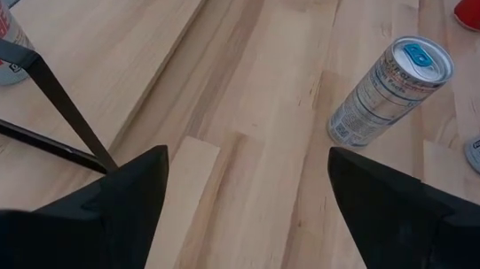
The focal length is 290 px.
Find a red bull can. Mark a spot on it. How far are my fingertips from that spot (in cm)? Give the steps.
Where the fingertips would meet: pixel (256, 163), depth ≈ 11.0 cm
Red bull can: pixel (411, 71), depth ≈ 23.2 cm
Forward = object depth − fingertip depth = 23.2 − 11.0 = 12.2 cm
Right of the fingertips ≈ 13.7 cm
Down from the fingertips ≈ -5.3 cm
Distance = √(forward² + right² + down²) = √(12.2² + 13.7² + (-5.3)²) = 19.1 cm
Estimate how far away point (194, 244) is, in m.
0.271
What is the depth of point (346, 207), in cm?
9.5
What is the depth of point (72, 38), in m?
0.324
